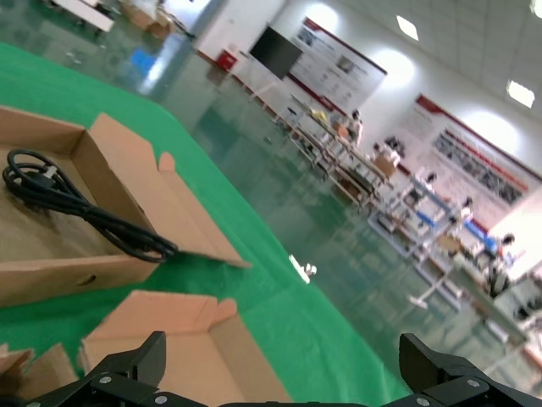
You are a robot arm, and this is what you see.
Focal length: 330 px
Prompt: The spot at pixel (422, 284) — depth (meters)?
Response: 3.17 metres

Prompt: Camera-to-spot at pixel (199, 21) range (meters)?
Response: 4.79 metres

Prompt: Please tell me the depth of the spot at pixel (351, 145) as seen from the camera. Report lengths in meters.
Response: 3.69 metres

Prompt: What's the depth to the spot at pixel (161, 301) (meters)?
Response: 0.31 metres

Prompt: Checking: how far is the spot at pixel (388, 202) from my camera right now (meters)?
Response: 3.66 metres

